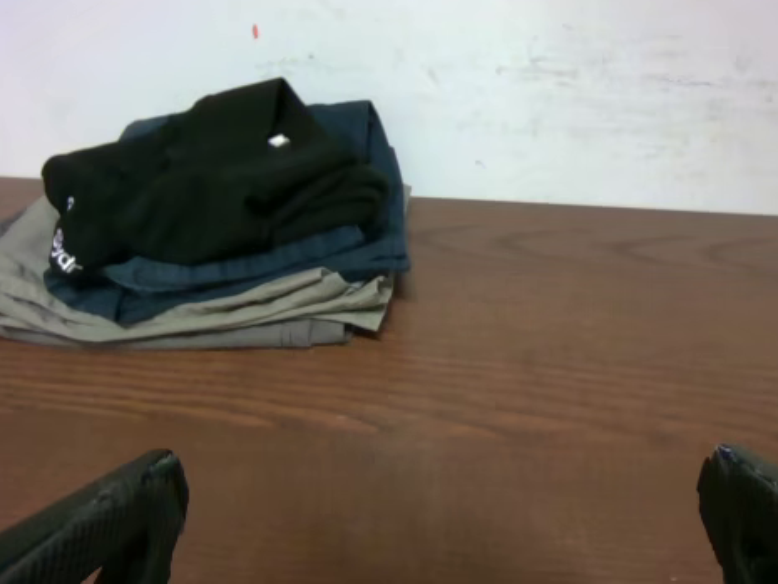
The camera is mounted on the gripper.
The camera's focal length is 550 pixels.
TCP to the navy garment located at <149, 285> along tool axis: 24.4 cm
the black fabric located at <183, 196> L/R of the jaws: left
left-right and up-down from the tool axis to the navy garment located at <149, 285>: left 19.2 cm and down 8.3 cm
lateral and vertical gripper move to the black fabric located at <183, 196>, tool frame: left 17.8 cm and down 3.6 cm
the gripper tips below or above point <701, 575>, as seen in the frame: above
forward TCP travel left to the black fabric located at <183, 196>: 28.5 cm
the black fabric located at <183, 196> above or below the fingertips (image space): above
